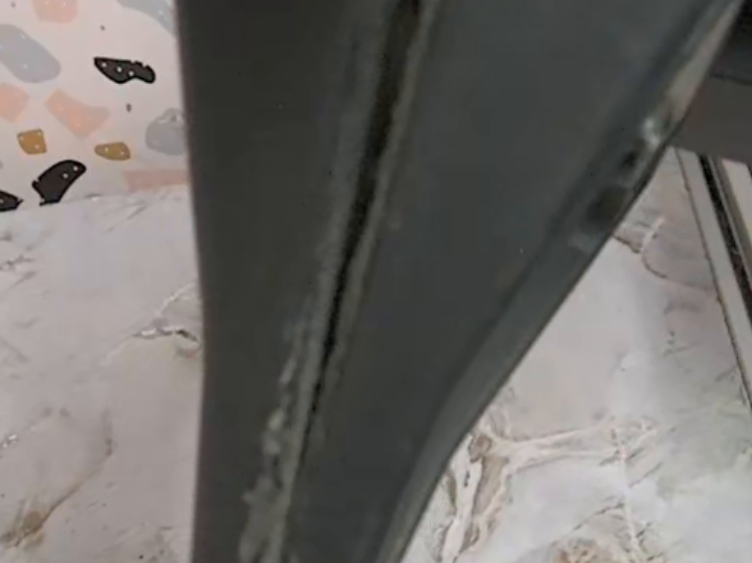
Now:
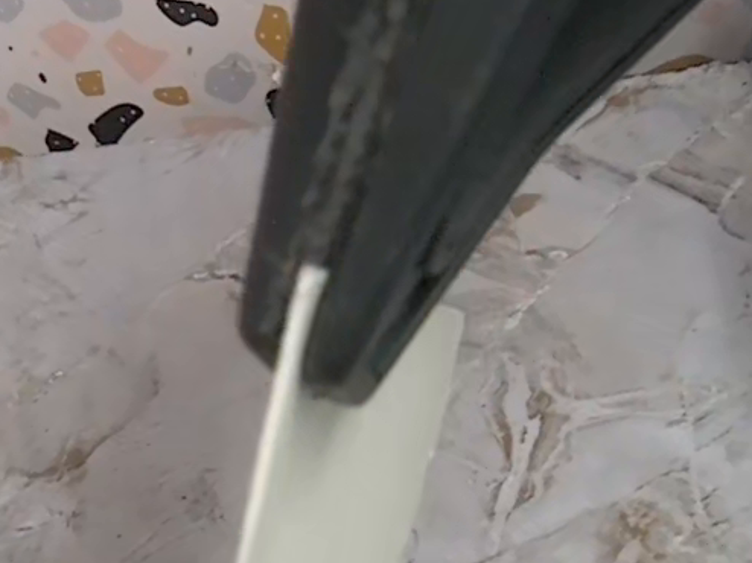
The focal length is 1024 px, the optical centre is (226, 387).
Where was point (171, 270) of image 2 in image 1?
[119, 328]
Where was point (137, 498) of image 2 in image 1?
[95, 560]
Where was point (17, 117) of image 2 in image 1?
out of view
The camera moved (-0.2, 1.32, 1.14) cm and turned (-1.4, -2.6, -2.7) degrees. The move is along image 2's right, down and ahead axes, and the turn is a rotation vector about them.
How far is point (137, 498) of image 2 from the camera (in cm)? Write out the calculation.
Same point in image 1: (95, 560)
Lens distortion: small, but non-square pixels can throw off triangulation
Depth by eye ≈ 46.7 cm
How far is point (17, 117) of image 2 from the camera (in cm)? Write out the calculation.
Same point in image 1: out of view, so can't triangulate
Depth by eye ≈ 78.5 cm
